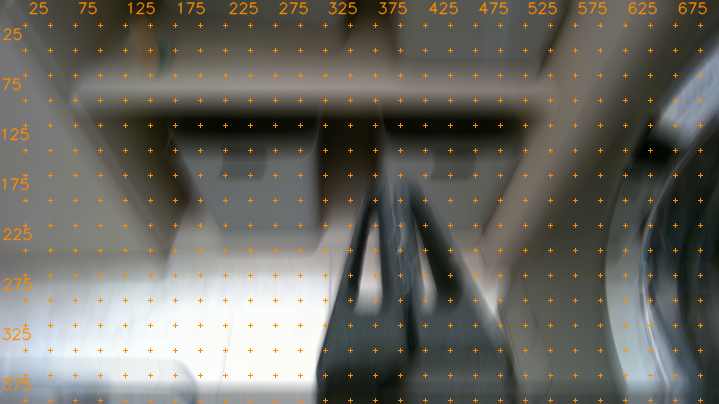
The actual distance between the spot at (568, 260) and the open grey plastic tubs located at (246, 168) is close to 0.544 m.
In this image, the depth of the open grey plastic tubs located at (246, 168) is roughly 0.635 m.
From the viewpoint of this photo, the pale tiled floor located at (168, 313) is 0.744 m away.
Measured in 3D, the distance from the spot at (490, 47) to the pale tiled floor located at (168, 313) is 0.789 m.
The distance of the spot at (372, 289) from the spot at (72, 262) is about 0.657 m.
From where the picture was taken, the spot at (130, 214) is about 0.647 m away.
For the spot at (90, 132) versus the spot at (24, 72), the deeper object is the spot at (90, 132).
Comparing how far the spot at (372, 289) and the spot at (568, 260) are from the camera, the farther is the spot at (372, 289).
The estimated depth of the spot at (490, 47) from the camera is 0.525 m.
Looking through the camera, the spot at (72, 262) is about 0.760 m away.
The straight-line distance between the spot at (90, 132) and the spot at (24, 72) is 0.105 m.
